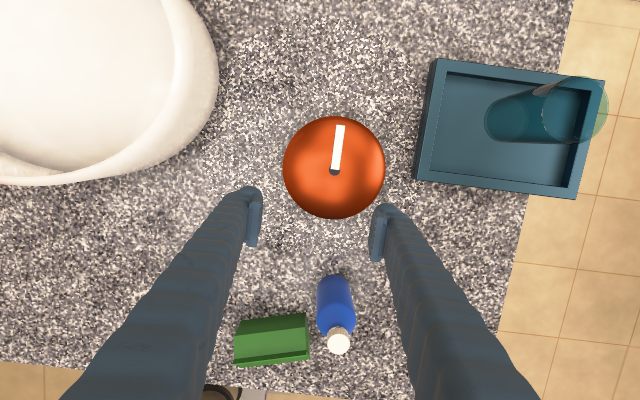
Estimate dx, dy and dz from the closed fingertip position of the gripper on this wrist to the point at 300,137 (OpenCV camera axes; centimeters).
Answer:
(-3.0, -12.6, 27.0)

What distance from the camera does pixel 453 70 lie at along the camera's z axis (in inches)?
21.53

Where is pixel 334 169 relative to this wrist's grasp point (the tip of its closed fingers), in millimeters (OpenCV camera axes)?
(28, -71, 262)

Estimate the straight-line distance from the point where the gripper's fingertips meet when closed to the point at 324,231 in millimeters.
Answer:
329

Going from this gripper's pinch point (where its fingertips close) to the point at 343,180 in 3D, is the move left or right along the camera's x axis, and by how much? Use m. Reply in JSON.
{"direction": "right", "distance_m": 0.043}

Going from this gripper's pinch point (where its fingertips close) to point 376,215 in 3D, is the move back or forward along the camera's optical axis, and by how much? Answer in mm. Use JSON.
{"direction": "back", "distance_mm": 26}

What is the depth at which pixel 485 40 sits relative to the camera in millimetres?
575

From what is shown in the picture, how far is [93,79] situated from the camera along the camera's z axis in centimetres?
57.7

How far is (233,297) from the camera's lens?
650 millimetres

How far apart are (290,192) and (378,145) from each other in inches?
6.78

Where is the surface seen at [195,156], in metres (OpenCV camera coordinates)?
(-0.223, -0.078, 0.605)

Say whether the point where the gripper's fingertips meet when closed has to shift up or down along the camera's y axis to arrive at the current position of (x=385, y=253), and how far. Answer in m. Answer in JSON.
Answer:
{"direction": "down", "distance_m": 0.021}

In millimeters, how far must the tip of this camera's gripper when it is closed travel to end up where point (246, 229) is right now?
66

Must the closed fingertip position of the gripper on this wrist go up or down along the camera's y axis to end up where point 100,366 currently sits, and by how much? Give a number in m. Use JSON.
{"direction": "down", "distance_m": 0.017}

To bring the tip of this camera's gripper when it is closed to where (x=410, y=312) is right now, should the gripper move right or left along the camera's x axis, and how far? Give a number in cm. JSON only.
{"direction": "right", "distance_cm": 4.1}

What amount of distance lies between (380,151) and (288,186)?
0.170m

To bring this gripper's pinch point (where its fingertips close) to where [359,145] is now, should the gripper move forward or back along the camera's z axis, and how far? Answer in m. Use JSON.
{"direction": "forward", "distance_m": 0.269}

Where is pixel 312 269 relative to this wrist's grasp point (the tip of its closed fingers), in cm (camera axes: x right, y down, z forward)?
(-1.1, 11.2, 33.9)

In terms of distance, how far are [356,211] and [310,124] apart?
0.170 metres

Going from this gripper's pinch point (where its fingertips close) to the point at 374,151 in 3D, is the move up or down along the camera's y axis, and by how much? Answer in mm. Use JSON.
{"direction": "up", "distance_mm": 102}
